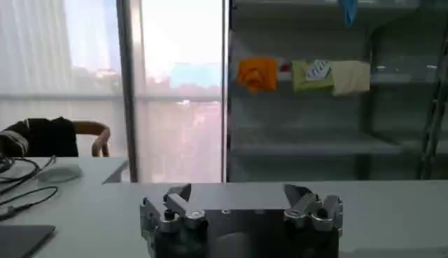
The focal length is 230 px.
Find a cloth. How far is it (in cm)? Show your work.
Location: (257, 69)
Endpoints: (238, 75), (276, 75)
Apparent size = 276 − 238 = 38 px
Physical size ≈ 17.9 cm
Depth = focal length × physical size ÷ apparent size = 230 × 17.9 ÷ 38 = 108.3 cm
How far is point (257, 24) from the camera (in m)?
1.395
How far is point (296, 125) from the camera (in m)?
1.517
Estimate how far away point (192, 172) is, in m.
1.795
